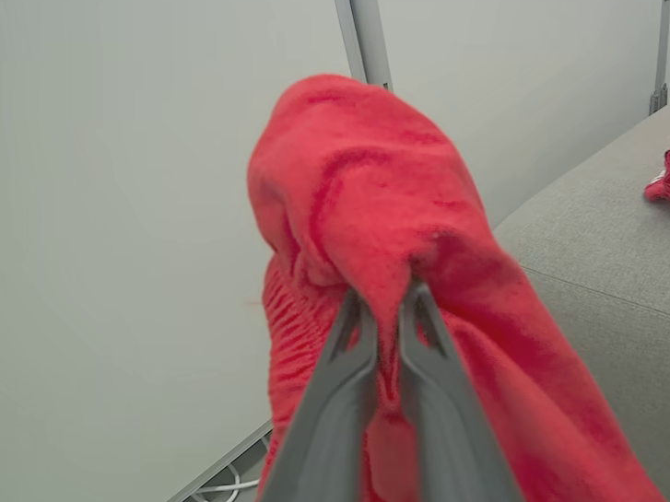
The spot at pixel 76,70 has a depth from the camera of 490 mm.
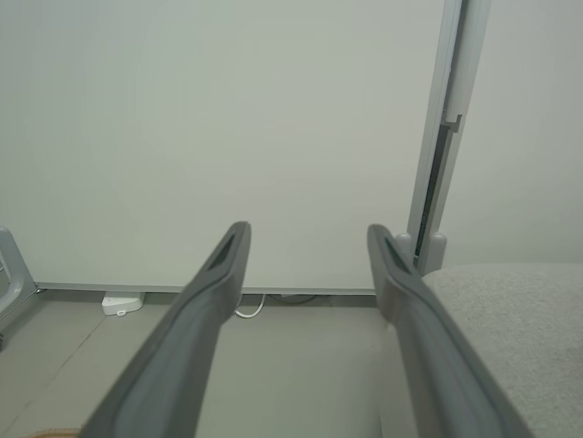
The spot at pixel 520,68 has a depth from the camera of 487 mm.
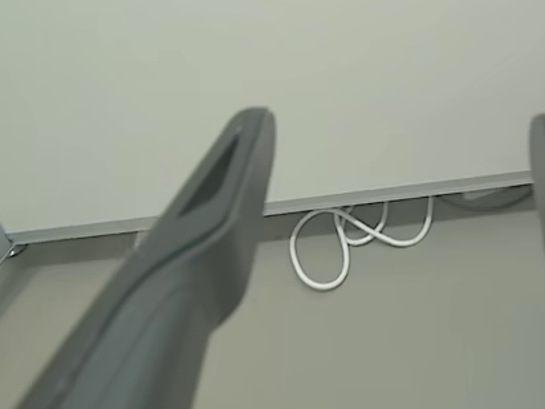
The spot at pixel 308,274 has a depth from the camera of 875 mm.
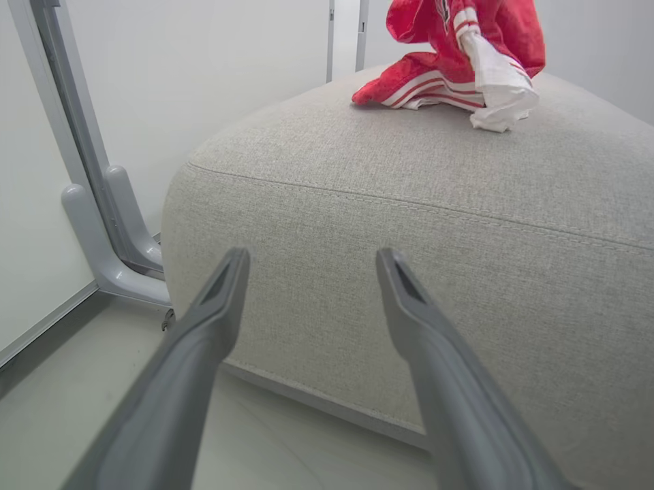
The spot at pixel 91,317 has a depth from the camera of 573 mm.
